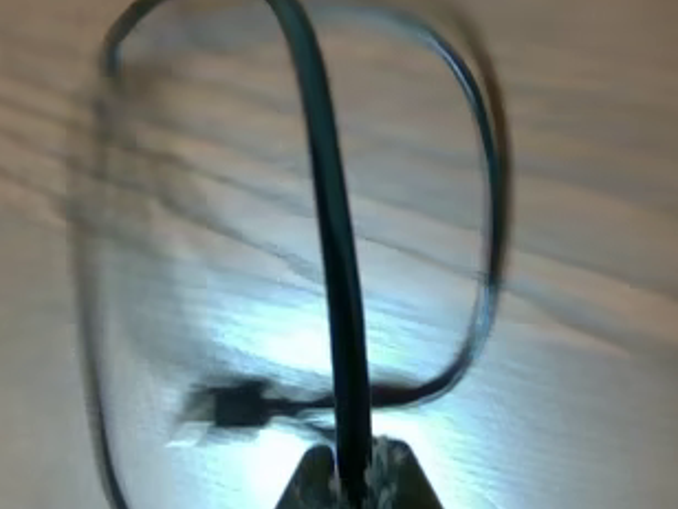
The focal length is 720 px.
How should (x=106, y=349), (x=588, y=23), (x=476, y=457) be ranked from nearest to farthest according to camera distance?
(x=588, y=23), (x=476, y=457), (x=106, y=349)

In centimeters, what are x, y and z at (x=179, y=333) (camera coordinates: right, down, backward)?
(-6.0, 3.0, -26.7)

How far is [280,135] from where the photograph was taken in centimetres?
23.8

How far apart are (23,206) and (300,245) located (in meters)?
0.109

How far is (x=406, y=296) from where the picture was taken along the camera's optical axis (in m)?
0.243

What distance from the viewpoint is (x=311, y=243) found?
0.245 m

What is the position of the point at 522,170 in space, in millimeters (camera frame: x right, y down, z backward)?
(57, -26, -223)

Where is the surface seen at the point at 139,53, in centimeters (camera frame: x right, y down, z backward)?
(-6.7, -6.8, -24.1)

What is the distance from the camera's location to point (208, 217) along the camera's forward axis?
0.252 meters

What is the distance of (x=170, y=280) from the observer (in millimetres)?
262

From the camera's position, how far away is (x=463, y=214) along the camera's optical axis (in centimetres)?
23.1

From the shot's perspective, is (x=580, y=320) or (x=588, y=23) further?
(x=580, y=320)

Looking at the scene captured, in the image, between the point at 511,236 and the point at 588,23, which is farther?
the point at 511,236

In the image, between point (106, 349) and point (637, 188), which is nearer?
point (637, 188)

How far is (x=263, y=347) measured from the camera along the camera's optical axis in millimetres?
261

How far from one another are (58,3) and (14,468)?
0.192 meters

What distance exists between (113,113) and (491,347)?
15.3cm

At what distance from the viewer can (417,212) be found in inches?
9.22

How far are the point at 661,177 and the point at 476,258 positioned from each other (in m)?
0.061

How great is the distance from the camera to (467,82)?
0.721 ft

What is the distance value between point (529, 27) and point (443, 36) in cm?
2.5

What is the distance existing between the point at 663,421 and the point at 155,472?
191mm

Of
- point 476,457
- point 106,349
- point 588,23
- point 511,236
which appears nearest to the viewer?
point 588,23
